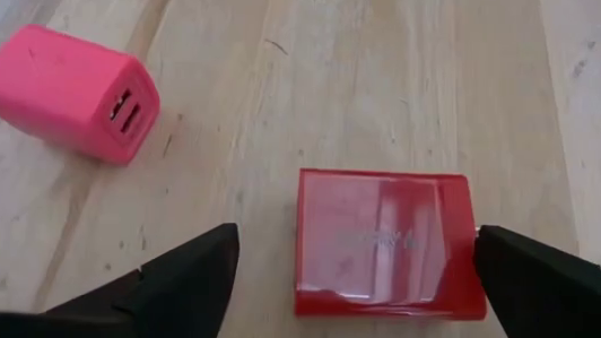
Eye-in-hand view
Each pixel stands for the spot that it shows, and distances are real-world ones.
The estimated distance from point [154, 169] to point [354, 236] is 8.0 cm.
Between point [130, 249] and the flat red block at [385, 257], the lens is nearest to the flat red block at [385, 257].
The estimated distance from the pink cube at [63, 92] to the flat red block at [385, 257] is 10.8 cm.
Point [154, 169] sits 13.9 cm from the camera.
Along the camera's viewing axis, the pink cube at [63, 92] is 11.4 cm out.
